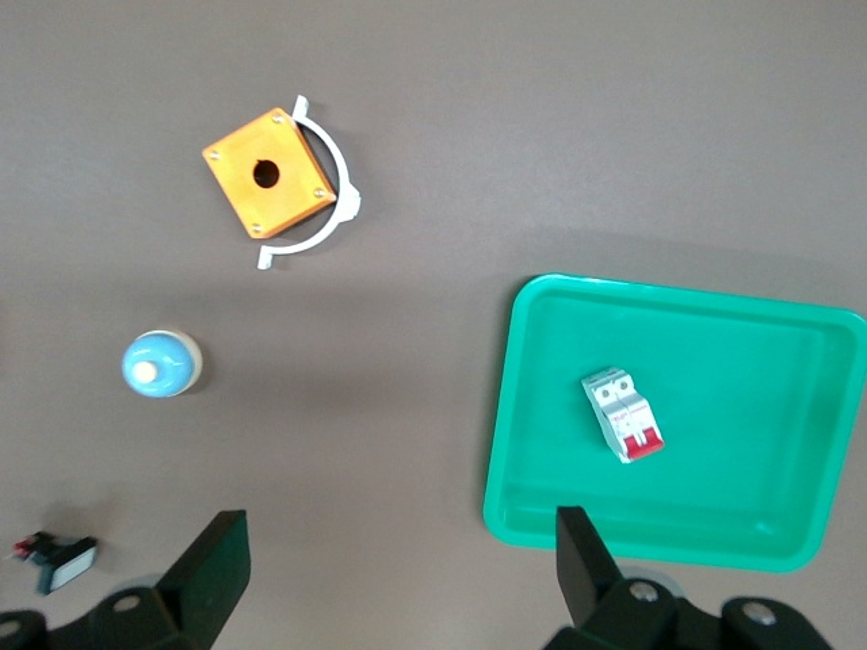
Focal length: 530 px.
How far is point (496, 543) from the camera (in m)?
0.532
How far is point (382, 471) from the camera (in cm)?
51.7
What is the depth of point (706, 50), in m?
0.449
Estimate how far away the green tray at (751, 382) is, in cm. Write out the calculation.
True span ≈ 26.3 cm
Opposite edges: (660, 560), (693, 291)
Span in the image = √((693 − 660)² + (560 − 291)²) = 271 px
Depth = focal length × true span ÷ span in the image = 530 × 26.3 ÷ 271 = 51.4 cm
